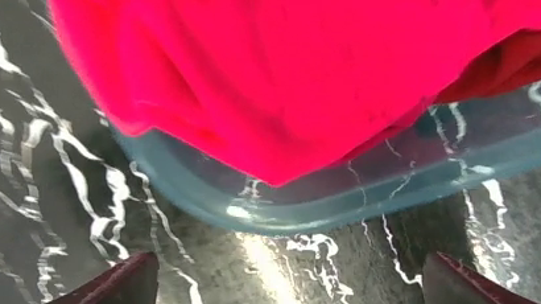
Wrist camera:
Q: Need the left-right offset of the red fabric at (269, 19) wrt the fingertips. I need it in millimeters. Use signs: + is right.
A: -8
